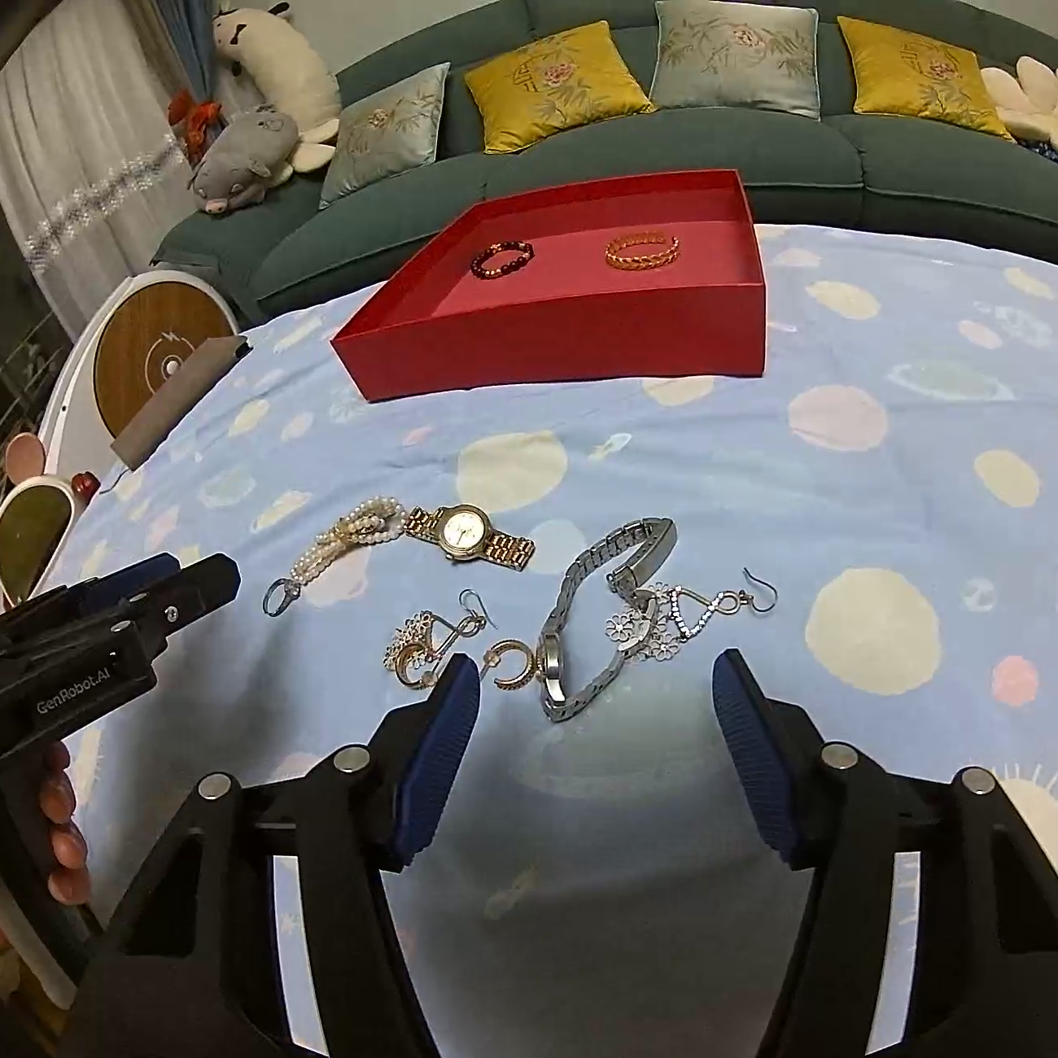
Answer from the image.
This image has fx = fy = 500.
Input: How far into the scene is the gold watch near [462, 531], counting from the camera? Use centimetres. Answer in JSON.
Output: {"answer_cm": 19.7}
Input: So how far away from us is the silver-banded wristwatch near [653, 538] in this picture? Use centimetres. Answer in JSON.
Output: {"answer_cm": 17.4}
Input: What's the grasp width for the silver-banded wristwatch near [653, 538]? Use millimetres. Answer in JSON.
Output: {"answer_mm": 33}
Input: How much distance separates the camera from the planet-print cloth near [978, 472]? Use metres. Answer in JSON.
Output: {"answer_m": 0.165}
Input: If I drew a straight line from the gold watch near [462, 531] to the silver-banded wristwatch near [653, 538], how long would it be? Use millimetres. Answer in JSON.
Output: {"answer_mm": 77}
